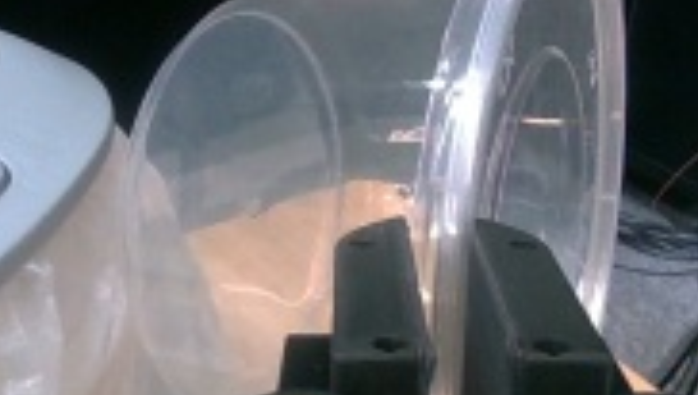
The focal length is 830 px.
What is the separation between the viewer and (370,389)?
0.256 feet

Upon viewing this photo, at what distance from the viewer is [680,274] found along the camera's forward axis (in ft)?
5.17

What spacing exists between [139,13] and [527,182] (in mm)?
1182

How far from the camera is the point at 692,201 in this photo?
161.3 centimetres

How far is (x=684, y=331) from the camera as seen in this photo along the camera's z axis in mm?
1439

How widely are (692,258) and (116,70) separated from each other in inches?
44.08

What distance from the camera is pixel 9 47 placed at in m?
0.23

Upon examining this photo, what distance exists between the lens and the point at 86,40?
1260 millimetres

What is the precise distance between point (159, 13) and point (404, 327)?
1.29m

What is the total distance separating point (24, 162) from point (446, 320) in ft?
0.38

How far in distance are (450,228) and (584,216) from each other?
10.4cm

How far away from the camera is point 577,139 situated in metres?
0.20

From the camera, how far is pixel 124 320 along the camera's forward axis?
20.4 cm

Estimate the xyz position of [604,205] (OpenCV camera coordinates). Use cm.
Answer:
(6.2, 0.2, 20.2)

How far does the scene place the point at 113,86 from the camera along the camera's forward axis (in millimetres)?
1319

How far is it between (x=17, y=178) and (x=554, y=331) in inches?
5.24

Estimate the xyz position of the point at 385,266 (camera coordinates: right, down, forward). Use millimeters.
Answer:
(4, 8, 97)

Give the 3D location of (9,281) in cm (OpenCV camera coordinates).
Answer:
(-6.6, 1.6, 16.0)
